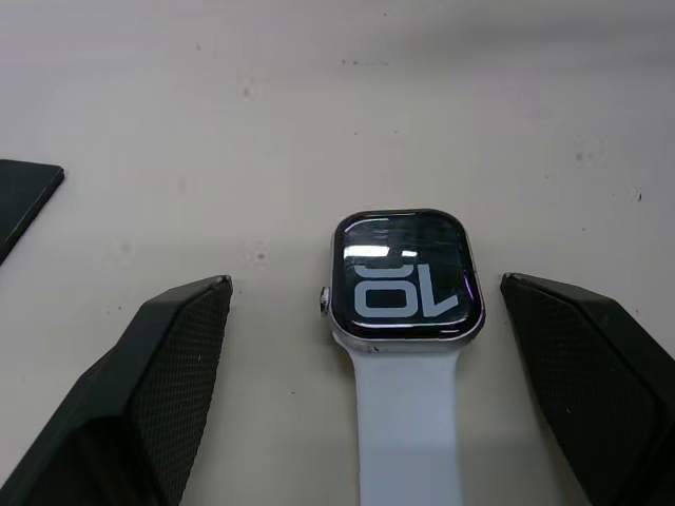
further back: the point at (565, 298) or the point at (465, 252): the point at (465, 252)
further back: the point at (136, 281) or the point at (174, 429): the point at (136, 281)
further back: the point at (282, 438) or the point at (176, 332): the point at (282, 438)
the point at (467, 454) depth value: 8.5 cm
the point at (467, 454) / the point at (465, 252) distance: 4.4 cm
